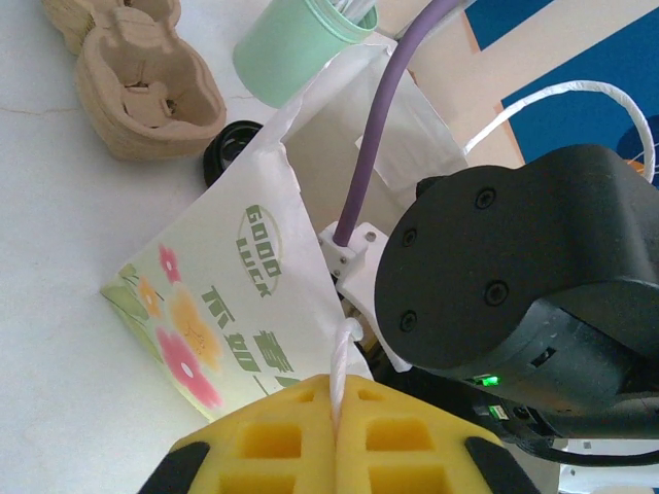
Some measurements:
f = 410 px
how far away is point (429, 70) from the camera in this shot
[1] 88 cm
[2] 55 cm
[1] 88 cm
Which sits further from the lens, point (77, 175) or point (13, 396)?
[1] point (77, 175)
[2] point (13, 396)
[1] point (77, 175)
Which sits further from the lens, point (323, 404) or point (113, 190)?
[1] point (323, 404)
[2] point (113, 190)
[2] point (113, 190)
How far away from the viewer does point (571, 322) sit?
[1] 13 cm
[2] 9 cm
[2] 9 cm
